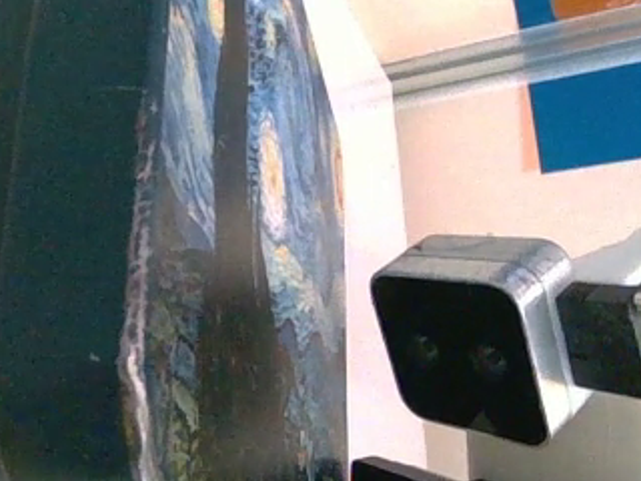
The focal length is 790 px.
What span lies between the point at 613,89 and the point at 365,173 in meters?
0.32

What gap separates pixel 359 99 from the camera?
0.66 metres

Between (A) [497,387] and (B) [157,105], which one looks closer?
(B) [157,105]

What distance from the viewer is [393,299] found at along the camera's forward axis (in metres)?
0.19

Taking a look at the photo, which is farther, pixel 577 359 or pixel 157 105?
pixel 577 359

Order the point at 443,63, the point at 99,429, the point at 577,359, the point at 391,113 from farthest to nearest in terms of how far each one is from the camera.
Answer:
the point at 443,63
the point at 391,113
the point at 577,359
the point at 99,429

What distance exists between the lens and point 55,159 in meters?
0.08

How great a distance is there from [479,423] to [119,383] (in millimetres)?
133

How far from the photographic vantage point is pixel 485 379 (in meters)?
0.18

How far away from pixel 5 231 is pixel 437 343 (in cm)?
12.7

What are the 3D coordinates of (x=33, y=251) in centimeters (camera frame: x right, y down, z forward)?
(-3.0, 0.1, 7.8)

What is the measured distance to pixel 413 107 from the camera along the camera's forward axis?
861 mm

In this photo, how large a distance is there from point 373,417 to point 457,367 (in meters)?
0.38

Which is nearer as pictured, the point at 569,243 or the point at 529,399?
the point at 529,399

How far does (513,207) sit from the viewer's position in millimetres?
808

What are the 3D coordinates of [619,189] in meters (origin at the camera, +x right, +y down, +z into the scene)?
(0.280, -0.049, 0.784)

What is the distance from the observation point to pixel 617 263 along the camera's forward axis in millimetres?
182

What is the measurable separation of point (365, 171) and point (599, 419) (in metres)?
0.46

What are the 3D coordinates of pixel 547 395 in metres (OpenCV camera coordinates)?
(0.048, 0.033, 0.176)

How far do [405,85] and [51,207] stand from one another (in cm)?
79.4

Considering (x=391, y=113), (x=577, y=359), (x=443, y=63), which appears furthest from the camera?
(x=443, y=63)

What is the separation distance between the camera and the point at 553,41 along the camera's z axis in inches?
31.76

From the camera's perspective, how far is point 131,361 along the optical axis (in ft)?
0.24
